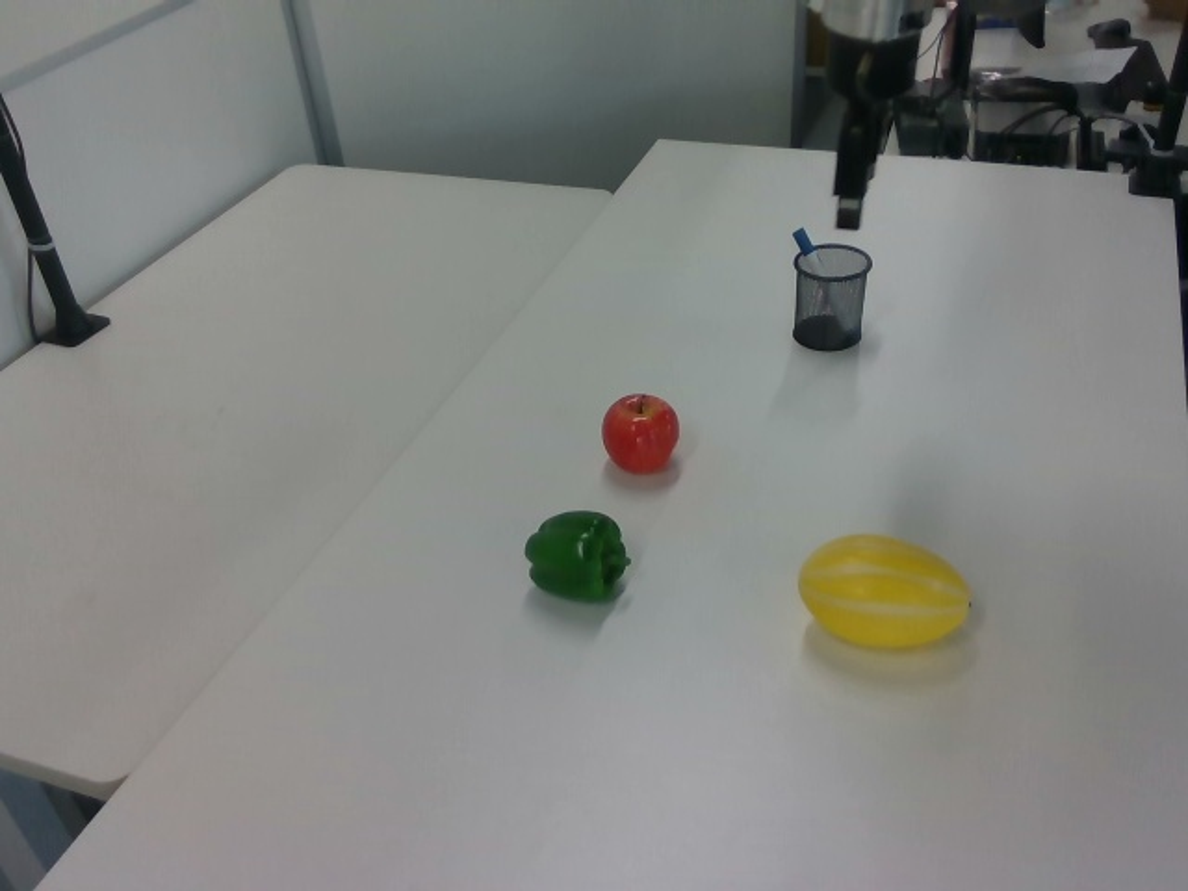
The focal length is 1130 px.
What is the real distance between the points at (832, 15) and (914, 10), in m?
0.063
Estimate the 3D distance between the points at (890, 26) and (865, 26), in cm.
1.8
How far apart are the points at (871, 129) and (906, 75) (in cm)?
4.9
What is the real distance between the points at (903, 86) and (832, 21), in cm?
8.1
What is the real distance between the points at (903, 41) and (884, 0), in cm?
5.5
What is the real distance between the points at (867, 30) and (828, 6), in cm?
4.0
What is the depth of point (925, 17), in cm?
89.0
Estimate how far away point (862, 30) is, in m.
0.887
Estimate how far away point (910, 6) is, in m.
0.873
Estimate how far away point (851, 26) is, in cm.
89.0
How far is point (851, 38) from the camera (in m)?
0.910
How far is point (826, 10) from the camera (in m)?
0.905
